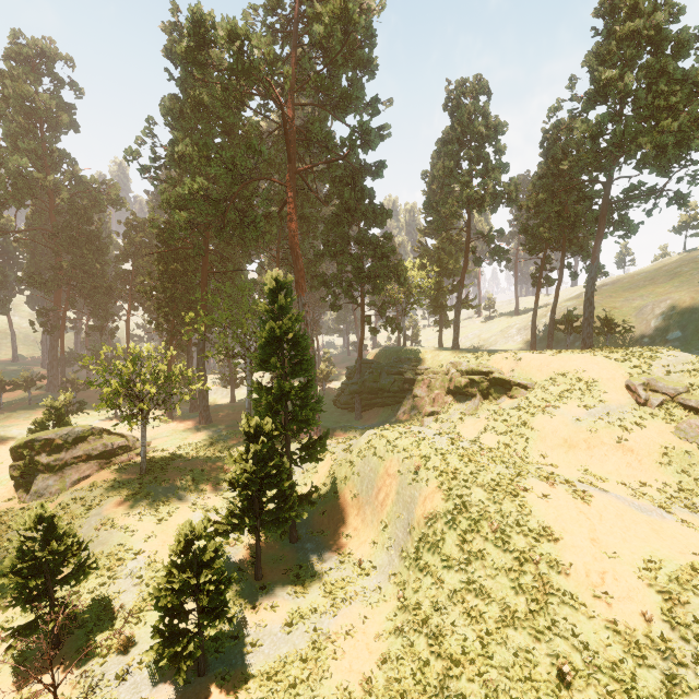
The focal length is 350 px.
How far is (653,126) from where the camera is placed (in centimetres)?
2594

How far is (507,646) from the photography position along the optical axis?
41.6 ft

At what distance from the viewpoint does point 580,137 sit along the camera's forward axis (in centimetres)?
2703

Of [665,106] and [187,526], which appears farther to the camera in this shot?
[665,106]

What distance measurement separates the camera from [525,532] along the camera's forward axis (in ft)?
50.8

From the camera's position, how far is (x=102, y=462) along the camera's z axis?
93.4 feet

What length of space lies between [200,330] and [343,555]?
2451 centimetres

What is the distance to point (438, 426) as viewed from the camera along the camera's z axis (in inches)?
1217

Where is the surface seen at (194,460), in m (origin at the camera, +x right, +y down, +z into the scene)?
(-13.16, 9.44, 29.75)

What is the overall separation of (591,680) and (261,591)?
1396cm

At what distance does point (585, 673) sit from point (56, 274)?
216 feet

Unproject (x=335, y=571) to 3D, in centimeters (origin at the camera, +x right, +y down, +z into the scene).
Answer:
(-74, 1208, 1900)

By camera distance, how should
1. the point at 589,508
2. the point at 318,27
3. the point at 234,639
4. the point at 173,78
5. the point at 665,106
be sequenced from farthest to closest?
the point at 173,78, the point at 318,27, the point at 665,106, the point at 589,508, the point at 234,639

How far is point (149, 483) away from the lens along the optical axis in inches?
1012

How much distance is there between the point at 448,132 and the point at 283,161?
1822 centimetres

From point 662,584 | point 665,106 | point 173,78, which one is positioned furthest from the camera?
point 173,78

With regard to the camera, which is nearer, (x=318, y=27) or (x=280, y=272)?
(x=280, y=272)

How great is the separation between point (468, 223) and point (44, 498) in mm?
47208

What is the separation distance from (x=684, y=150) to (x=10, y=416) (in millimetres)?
76169

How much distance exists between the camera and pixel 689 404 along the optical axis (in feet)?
71.7

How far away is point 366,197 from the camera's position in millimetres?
37906

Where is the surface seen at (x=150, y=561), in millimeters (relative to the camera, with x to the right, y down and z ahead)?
(-10827, 11539, 18984)

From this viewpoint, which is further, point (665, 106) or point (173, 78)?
point (173, 78)
